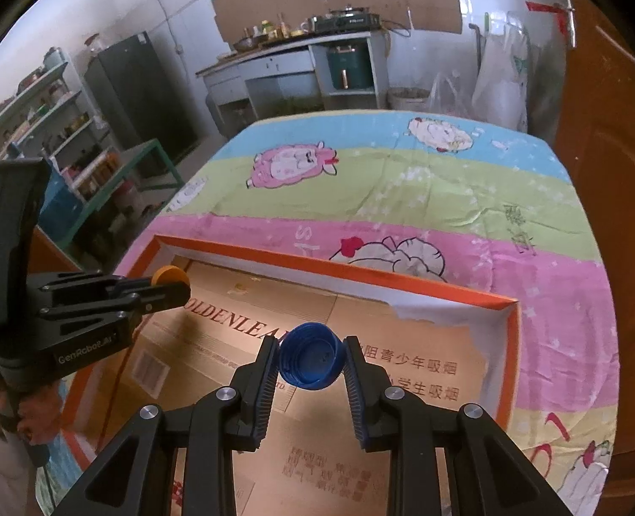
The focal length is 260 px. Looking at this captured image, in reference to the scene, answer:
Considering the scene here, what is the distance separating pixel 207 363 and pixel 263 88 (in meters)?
1.872

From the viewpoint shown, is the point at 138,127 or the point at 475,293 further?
the point at 138,127

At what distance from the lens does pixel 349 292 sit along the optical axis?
166 mm

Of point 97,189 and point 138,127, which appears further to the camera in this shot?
point 138,127

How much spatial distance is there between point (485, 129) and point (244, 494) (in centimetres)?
47.4

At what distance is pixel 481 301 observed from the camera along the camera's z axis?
12.1cm

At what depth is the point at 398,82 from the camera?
1.399 metres

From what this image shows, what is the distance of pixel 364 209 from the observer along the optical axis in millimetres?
223

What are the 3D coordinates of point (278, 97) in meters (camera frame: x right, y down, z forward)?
(-0.281, -1.193, 1.655)

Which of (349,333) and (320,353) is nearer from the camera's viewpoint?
(320,353)

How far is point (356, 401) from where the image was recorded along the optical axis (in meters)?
0.073

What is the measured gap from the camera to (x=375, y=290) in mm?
154

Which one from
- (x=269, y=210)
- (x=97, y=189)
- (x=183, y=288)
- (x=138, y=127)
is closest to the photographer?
(x=183, y=288)

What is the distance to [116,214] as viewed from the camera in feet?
5.403

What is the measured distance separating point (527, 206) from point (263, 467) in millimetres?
300

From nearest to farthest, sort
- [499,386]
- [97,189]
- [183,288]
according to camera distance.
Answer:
[499,386] < [183,288] < [97,189]

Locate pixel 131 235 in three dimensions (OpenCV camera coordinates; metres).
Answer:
(-1.186, -0.164, 1.362)

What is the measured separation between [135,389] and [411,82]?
193.2 centimetres

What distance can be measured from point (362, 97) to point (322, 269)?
151.7 cm

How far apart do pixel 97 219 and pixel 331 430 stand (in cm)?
218.7

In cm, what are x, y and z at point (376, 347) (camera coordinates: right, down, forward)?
(3.4, 5.1, 14.3)

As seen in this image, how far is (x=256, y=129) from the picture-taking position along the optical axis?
42.5 centimetres

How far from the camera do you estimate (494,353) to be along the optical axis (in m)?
0.115
